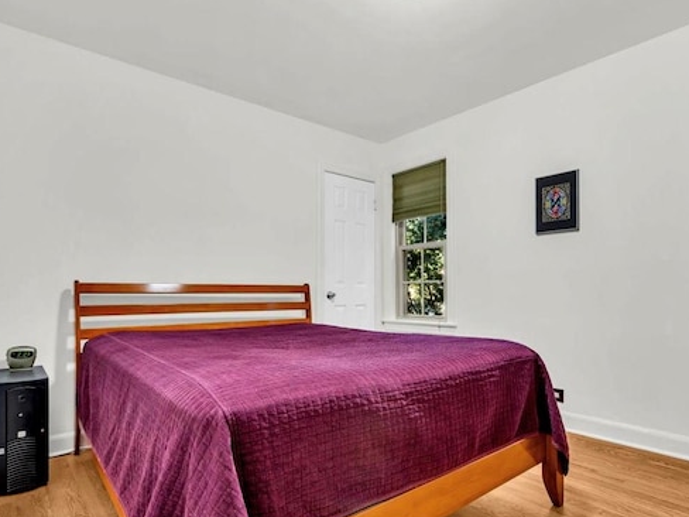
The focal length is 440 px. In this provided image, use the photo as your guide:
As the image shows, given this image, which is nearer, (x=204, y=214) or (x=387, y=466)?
(x=387, y=466)

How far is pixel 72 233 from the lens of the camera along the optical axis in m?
2.89

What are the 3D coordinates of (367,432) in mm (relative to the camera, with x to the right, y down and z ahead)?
(68, 490, 1218)

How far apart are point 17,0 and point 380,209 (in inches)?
121

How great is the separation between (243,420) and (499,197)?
2988 millimetres

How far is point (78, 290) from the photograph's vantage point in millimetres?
2757

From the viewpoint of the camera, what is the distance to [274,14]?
2545 millimetres

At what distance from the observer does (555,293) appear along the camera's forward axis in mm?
3043

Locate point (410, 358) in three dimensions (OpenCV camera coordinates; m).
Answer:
(0.24, 0.37, 1.59)

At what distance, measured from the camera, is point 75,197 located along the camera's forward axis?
291 cm

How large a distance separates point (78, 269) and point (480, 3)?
2839mm

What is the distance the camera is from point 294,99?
12.0 ft

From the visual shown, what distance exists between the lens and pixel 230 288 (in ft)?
11.2

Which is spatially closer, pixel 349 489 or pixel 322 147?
pixel 349 489

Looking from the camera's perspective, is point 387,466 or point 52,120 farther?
point 52,120

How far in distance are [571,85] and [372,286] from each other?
2474mm

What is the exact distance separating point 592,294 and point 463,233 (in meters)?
1.18

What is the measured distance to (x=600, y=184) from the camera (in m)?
2.83

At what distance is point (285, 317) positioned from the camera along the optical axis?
3795 mm

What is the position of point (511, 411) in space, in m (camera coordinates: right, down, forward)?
(0.67, 0.61, 1.69)

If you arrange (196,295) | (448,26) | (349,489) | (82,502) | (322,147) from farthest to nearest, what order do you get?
(322,147)
(196,295)
(448,26)
(82,502)
(349,489)

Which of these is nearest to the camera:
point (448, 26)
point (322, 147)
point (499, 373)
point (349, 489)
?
point (349, 489)

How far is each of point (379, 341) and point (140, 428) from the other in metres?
1.14
